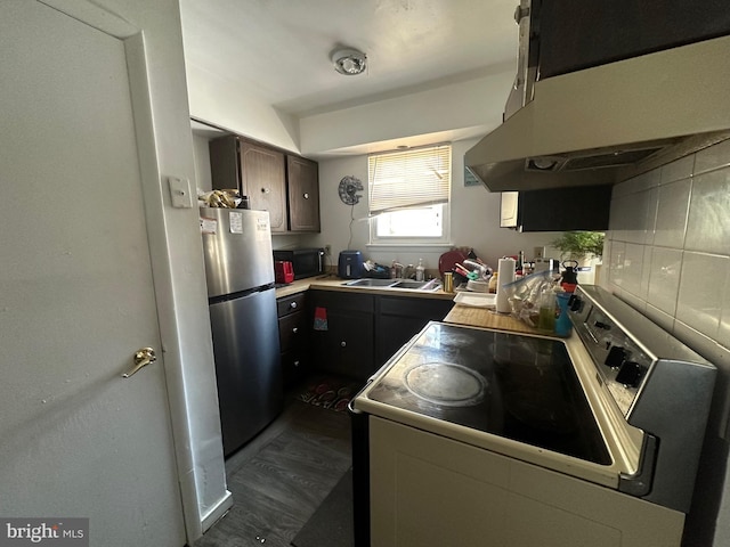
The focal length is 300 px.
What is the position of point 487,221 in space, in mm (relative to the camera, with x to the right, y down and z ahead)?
(1051, -445, 2529)

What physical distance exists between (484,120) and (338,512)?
8.29 feet

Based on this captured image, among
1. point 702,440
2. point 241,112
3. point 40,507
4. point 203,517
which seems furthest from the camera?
point 241,112

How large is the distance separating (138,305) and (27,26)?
31.6 inches

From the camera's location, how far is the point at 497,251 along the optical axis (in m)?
2.53

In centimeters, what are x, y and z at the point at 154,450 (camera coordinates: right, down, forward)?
(-78, 66, 110)

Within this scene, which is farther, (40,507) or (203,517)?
(203,517)

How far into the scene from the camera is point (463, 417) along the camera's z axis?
711mm

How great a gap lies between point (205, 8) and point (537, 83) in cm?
165

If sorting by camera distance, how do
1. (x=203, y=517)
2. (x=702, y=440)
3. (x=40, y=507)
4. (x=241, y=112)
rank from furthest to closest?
(x=241, y=112), (x=203, y=517), (x=40, y=507), (x=702, y=440)

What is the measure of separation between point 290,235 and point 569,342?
2.61 m

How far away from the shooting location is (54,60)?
0.81 metres

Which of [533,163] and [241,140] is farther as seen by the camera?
[241,140]

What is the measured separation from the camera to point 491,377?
90 cm

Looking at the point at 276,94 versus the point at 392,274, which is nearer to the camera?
the point at 276,94

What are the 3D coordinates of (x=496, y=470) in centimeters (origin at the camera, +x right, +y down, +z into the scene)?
(29, 43, 64)

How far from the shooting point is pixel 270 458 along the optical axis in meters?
1.72

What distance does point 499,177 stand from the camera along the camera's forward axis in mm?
1031

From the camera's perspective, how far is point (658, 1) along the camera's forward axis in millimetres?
463

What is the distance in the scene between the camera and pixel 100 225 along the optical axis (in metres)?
0.92

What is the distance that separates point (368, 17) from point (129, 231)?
1.48 metres

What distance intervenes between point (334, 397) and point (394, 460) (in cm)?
166

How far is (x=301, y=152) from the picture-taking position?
2777 mm
